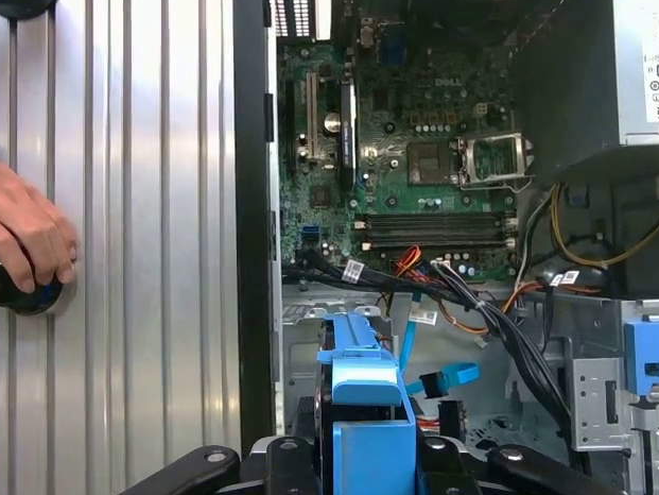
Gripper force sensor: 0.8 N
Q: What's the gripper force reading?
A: The gripper force sensor reads 0.8 N.
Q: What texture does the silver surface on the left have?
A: Parallel ribs or grooves
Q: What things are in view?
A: Computer case, motherboard, cables, power supply, blue and black part, gripper, hand, ribbed metal surface
Q: What distance separates pixel [362, 429] from the camera? Reply in plain English.
A: Pixel [362, 429] sits about 10.7 centimetres away.
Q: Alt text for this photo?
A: A gripper holds a blue and black part over an open desktop computer case with its motherboard exposed.
